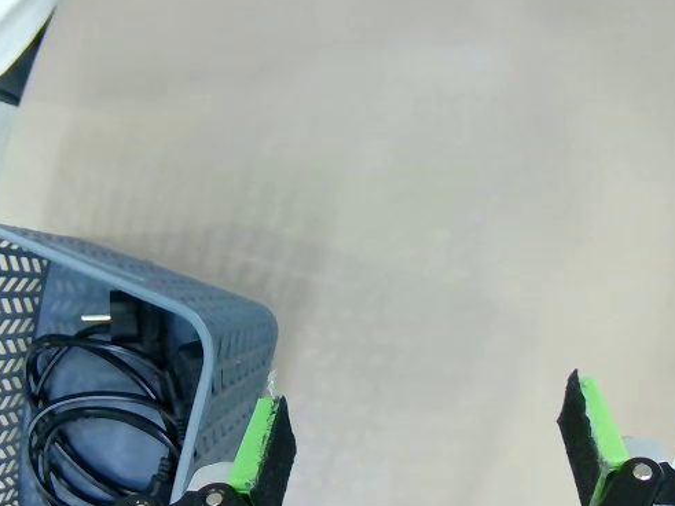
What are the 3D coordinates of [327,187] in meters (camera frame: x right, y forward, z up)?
(-0.006, 0.326, 0.043)

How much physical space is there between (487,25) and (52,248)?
307 millimetres

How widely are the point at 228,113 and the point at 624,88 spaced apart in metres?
0.282

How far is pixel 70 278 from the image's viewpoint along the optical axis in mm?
351

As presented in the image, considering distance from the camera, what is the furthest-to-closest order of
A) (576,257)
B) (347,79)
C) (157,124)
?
(157,124)
(347,79)
(576,257)

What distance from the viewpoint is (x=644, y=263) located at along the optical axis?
0.949 ft

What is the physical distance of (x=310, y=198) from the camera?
32.7cm

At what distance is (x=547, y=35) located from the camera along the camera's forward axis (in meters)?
0.303

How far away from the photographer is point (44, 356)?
1.147ft

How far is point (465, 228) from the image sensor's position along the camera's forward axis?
310 millimetres

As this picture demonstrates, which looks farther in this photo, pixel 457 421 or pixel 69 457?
pixel 69 457

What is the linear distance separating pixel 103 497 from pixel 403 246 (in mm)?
309

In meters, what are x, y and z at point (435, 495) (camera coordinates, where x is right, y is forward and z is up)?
(0.068, 0.307, -0.164)

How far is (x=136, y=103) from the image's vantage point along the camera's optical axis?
353mm

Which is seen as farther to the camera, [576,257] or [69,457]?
[69,457]

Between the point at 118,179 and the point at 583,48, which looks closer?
the point at 583,48

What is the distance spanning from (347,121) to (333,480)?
24.4cm

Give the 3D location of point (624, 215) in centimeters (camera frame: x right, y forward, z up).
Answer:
(19.1, 29.2, 2.5)

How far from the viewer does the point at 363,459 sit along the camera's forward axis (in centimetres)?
31.6

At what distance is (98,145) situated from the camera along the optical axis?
0.357 metres

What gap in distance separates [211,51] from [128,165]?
0.351ft

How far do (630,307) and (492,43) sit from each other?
0.199 m

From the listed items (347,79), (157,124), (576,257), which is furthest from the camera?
(157,124)
